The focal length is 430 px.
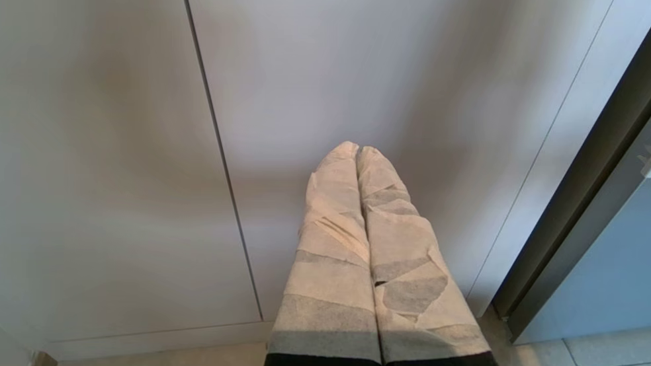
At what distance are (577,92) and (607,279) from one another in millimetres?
444

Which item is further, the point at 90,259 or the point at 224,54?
the point at 90,259

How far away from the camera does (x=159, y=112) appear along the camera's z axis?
49.8 cm

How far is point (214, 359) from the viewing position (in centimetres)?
100.9

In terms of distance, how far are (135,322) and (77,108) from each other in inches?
21.88

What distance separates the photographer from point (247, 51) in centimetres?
45.9

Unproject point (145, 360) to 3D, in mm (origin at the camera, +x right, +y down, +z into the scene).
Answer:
(-430, 420, 1007)

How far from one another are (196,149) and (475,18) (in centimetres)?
36.3

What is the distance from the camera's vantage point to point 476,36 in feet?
1.61

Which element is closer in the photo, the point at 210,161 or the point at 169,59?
the point at 169,59

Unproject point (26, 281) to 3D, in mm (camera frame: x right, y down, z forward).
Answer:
(-495, 162, 698)

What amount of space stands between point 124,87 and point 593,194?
28.32 inches

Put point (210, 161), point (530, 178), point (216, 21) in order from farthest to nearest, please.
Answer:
1. point (530, 178)
2. point (210, 161)
3. point (216, 21)

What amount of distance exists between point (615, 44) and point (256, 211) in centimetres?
52.2

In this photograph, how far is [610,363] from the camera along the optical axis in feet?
3.38

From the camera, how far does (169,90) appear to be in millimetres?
477

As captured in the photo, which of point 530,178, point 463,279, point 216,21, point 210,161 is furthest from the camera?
point 463,279

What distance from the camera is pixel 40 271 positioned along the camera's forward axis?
68.5cm

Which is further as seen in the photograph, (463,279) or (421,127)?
(463,279)

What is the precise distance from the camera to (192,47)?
44.5cm

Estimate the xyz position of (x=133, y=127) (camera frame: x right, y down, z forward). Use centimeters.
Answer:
(-22.9, -6.5, 50.6)

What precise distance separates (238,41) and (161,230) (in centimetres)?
34.4

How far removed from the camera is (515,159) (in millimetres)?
663
